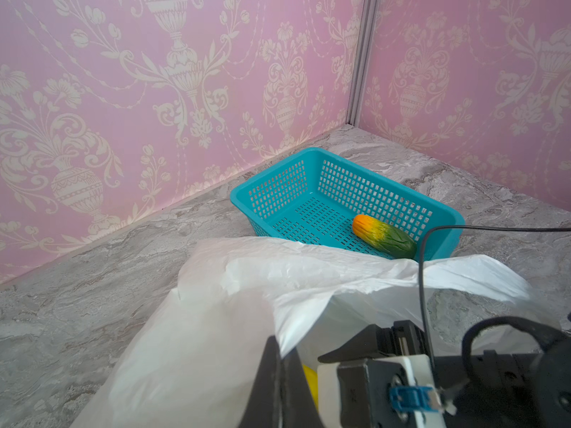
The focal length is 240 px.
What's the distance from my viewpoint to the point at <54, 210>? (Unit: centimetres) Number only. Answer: 47.9
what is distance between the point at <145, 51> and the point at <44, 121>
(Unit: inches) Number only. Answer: 8.3
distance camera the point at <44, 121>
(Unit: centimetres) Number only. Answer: 40.7
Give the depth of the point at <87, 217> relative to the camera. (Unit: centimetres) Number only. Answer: 52.5
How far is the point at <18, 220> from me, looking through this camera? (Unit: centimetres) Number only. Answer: 45.1
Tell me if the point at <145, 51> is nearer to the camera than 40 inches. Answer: yep
